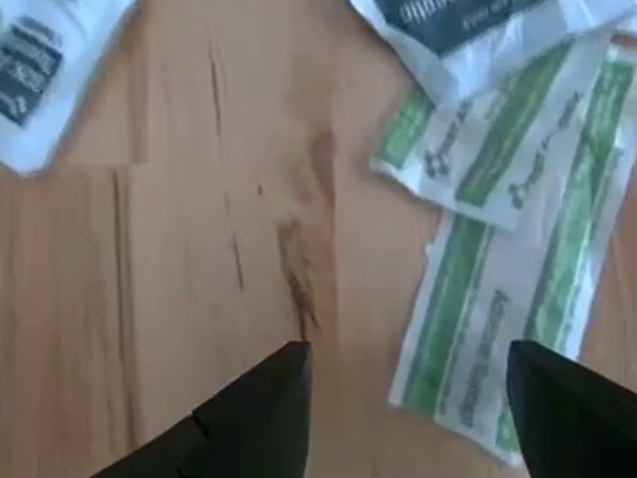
**please estimate depth for the point at (126, 321)
Use cm.**
13.2 cm

**What's the depth of the point at (189, 338) in this frame in cm?**
12.8 cm

**Which sits closer to the camera, the point at (524, 365) or the point at (454, 196), in this frame?**
the point at (524, 365)

**Now find how far the long green-striped strip at pixel (520, 239) is from the point at (403, 274). Use cm.**
2.5 cm

**How far off is the point at (126, 321) from the point at (406, 247) in cm?**
6.6 cm

**The long green-striped strip at pixel (520, 239) — depth in cm?**
11.2 cm

**Distance of the point at (403, 274) from the lens in cm?**
11.9 cm

